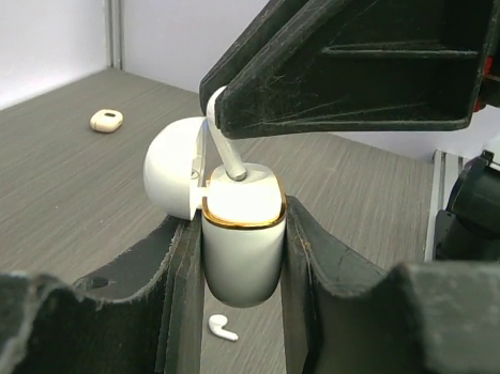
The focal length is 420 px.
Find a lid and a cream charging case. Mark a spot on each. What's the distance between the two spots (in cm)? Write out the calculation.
Lid: at (173, 160), depth ≈ 10.1 cm
Cream charging case: at (243, 212), depth ≈ 10.6 cm
Difference in the image plane ≈ 2.1 cm
Depth difference = 10.6 - 10.1 = 0.5 cm
Total distance = √(difference in the image plane² + depth difference²) = √(2.1² + 0.5²) = 2.2 cm
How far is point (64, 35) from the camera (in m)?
0.83
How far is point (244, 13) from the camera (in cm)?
81.1
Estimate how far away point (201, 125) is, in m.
0.12
